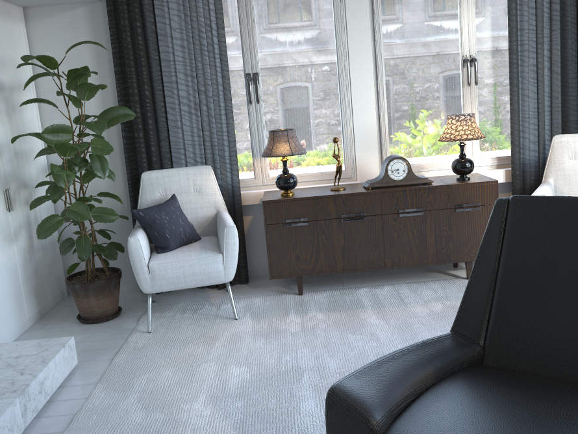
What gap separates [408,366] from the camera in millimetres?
1592

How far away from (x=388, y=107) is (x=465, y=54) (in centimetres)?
60

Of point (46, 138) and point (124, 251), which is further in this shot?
point (124, 251)

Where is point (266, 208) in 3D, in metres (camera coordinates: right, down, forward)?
(-0.13, -0.05, 3.38)

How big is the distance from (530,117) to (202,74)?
2106 millimetres

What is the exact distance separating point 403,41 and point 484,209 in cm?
121

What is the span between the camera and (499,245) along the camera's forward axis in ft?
5.69

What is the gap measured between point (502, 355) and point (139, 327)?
2.13 metres

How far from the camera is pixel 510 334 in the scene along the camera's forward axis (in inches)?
66.0

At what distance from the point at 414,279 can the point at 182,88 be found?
189 cm

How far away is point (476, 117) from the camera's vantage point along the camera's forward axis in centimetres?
377

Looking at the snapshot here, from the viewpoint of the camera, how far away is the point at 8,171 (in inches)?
129

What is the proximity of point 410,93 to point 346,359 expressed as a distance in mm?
1949

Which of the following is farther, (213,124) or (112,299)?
(213,124)

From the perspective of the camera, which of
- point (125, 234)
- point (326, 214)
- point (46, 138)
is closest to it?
point (46, 138)

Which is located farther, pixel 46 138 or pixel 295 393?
pixel 46 138

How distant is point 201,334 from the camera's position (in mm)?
3059

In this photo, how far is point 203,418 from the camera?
222cm

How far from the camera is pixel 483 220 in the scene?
341 cm

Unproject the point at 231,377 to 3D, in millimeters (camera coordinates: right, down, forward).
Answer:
(-250, 696, 2533)

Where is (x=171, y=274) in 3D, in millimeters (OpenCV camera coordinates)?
(-627, 307, 3107)

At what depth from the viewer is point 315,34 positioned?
3686 mm

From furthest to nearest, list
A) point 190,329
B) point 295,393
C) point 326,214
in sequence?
1. point 326,214
2. point 190,329
3. point 295,393
